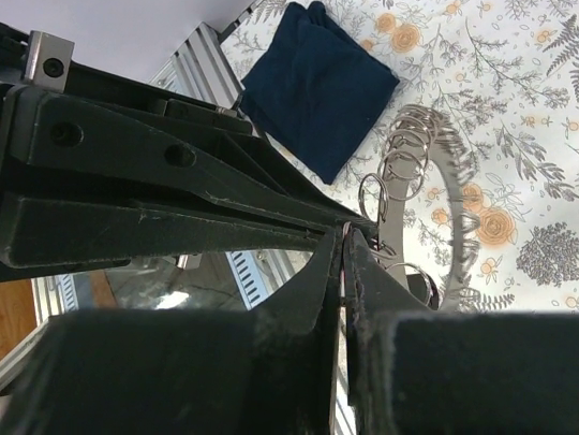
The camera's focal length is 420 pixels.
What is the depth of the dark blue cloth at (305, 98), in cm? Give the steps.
Actual size ~ 16.7 cm
Opposite edges: (274, 136), (354, 41)
Size in the image = sqrt((354 - 274)**2 + (136 - 41)**2) = 124 px
Distance = focal length * actual size / size in the image = 420 * 16.7 / 124 = 56.6 cm
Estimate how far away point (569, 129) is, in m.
0.42
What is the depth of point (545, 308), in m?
0.39
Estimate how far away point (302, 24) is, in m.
0.55
